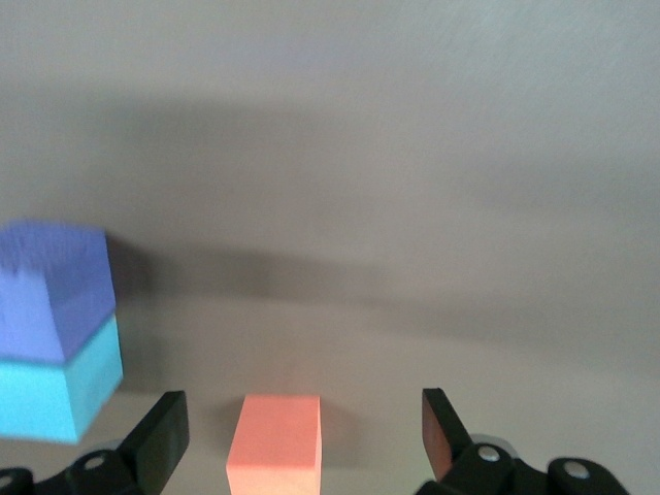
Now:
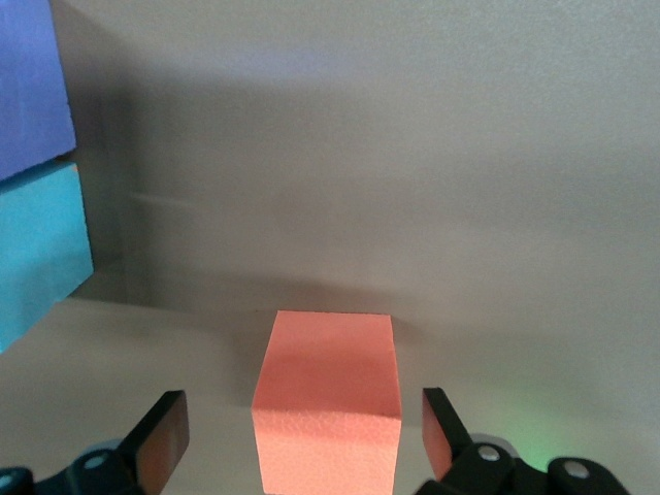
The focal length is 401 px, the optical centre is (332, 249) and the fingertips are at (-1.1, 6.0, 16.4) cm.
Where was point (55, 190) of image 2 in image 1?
[104, 334]
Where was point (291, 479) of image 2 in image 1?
out of view
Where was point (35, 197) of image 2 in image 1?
[94, 344]
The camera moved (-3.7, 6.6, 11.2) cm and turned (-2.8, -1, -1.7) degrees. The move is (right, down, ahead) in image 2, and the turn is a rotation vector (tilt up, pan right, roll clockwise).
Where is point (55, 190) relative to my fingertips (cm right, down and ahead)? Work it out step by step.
Match in image 1: (104, 334)
Lens distortion: small
Without the rotation = (104, 334) rotated by (2.8, 1, 1.7) degrees = (113, 306)
Parallax in y = 306 - 190 = 116 px
Pixels from centre = 306 - 249 = 57 px
Depth = (focal length * move down - pixels from centre * move ahead) / parallax = (401 * 6.6 - 57 * 11.2) / 116 = (2646.6 - 638.4) / 116 = 2008.2 / 116 = 17.3 cm
Right of the camera ~ -12.1 cm
Down from the camera ~ -2.6 cm
From the fingertips = (right, down, depth) - fingertips = (-12.1, -2.6, 17.3) - (-1.1, 6.0, 16.4) = (-11.0, -8.6, 0.9) cm
Between the fingers? no
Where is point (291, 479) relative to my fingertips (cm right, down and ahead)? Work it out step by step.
Match in image 1: out of view, so can't triangulate
Estimated depth ~ 16.9 cm
Right of the camera = (x - centre x) * depth / focal length = (291 - 332) * 16.9 / 401 = -1.7 cm
Down from the camera = (y - centre y) * depth / focal length = (479 - 249) * 16.9 / 401 = 9.7 cm
From the fingertips = (right, down, depth) - fingertips = (-1.7, 9.7, 16.9) - (-1.1, 6.0, 16.4) = (-0.6, 3.7, 0.5) cm
Between the fingers? no
